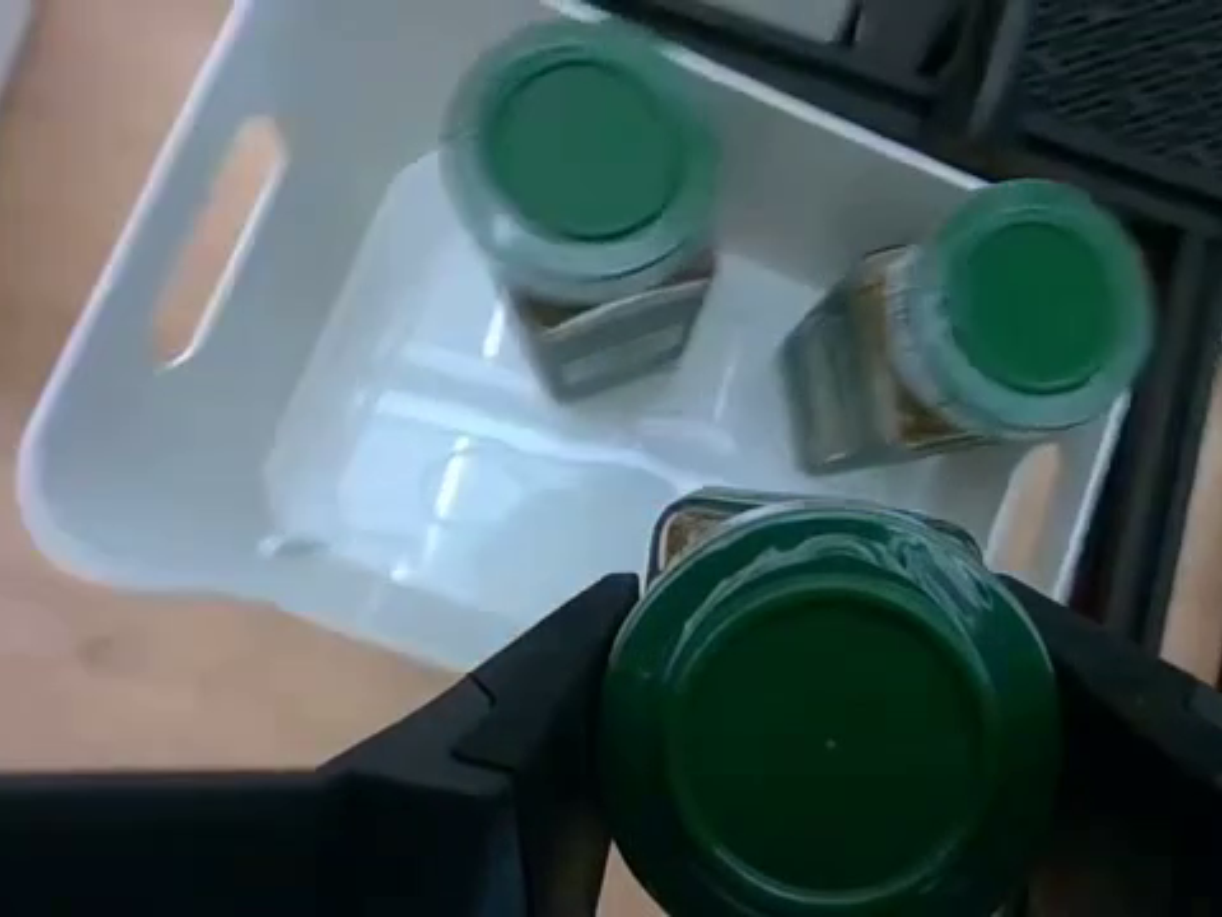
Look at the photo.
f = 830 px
**Question:** Printing this photo line by line beginning at the top, would the green-lidded jar seen at 828,729 start printing earlier than the green jar seen at 973,342?
**Answer:** no

**Question:** If a horizontal line swept down the image from its top edge, which would it touch first, the lid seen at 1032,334 or the green-lidded jar seen at 828,729?
**Answer:** the lid

**Question:** If I want to set a napkin beside the lid on the side facing the green-lidded jar seen at 828,729, which side of the lid is that in the image, left or right?
**Answer:** left

**Question:** If the camera moved only as far as the green-lidded jar seen at 828,729 is away, would it still fall short of the green jar seen at 973,342?
**Answer:** yes

**Question:** To keep the lid in the shot while discarding one half, right or left, which half goes?
**Answer:** left

**Question:** If the green jar seen at 973,342 were put where the green-lidded jar seen at 828,729 is and the green-lidded jar seen at 828,729 where the green jar seen at 973,342 is, would the green-lidded jar seen at 828,729 be moving away from the camera?
**Answer:** yes

